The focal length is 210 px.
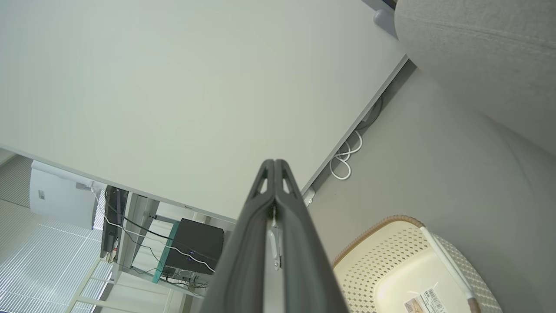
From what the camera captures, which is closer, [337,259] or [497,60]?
[497,60]

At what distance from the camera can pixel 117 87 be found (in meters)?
0.65

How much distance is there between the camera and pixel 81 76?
0.62 metres

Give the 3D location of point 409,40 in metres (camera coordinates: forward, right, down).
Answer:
(0.335, 0.218, -0.187)

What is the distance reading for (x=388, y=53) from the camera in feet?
2.14

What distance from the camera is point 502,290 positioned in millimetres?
336

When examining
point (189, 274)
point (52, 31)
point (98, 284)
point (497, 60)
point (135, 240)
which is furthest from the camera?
point (98, 284)

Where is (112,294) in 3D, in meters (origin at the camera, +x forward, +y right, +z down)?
(2.391, -1.925, 1.651)

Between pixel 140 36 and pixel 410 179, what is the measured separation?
2.793ft

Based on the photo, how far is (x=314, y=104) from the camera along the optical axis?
72.7cm

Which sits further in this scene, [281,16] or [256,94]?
[256,94]

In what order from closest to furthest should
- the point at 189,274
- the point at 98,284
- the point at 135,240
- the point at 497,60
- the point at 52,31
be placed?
the point at 497,60 < the point at 52,31 < the point at 135,240 < the point at 189,274 < the point at 98,284

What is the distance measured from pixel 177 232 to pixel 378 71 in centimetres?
214.4

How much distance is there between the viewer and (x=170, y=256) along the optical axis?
1.79m

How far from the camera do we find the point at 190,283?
1.89 m

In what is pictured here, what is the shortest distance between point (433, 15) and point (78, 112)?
3.147ft

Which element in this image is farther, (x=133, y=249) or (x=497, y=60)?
(x=133, y=249)

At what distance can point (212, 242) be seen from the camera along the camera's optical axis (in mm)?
2166

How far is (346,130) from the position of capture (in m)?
0.79

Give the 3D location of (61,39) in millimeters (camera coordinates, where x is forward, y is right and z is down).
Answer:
(562, -607, -328)

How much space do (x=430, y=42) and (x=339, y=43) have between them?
390 millimetres

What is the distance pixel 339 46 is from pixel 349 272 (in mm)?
628

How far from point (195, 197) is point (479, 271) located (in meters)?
0.92
